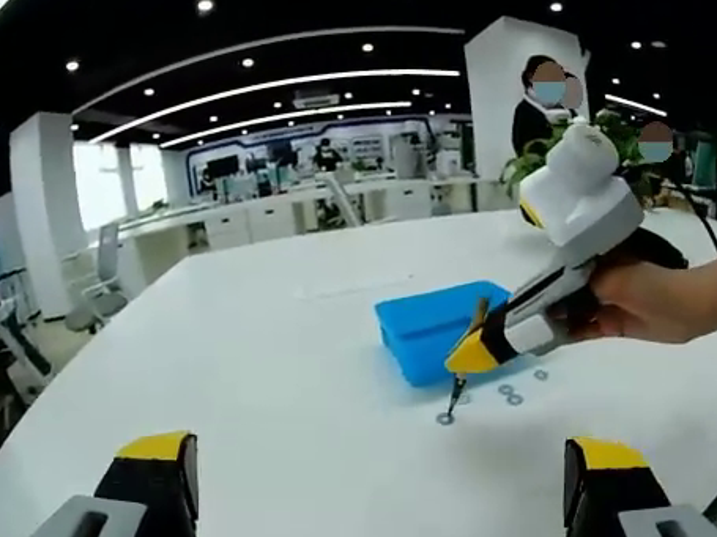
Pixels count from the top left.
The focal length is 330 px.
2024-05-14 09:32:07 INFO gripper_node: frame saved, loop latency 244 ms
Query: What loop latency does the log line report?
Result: 244 ms
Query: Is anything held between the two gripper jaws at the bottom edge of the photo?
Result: No, nothing is between them.
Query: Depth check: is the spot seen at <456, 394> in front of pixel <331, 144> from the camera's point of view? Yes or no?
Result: Yes
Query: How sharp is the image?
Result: Somewhat soft and blurry.
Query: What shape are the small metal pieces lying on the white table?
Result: They are round and flat, like rings with a hole in the middle.
